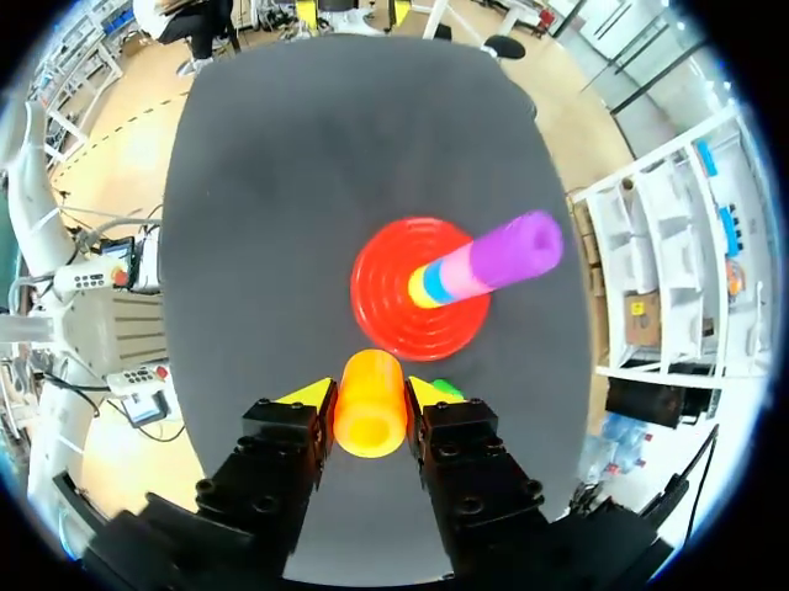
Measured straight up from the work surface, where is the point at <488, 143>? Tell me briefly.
Its height is 0.0cm.
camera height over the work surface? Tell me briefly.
The camera is at 30.6cm.
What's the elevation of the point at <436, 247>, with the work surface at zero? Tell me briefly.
It's 2.1cm up.
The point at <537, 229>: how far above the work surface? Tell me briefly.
Its height is 20.8cm.
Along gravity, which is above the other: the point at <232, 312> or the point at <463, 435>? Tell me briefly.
It's the point at <463, 435>.
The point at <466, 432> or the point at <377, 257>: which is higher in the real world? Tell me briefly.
It's the point at <466, 432>.
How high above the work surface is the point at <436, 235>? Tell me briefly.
It's 2.0cm up.
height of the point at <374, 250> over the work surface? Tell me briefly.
Its height is 1.9cm.
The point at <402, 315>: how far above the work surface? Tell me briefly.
It's 2.2cm up.
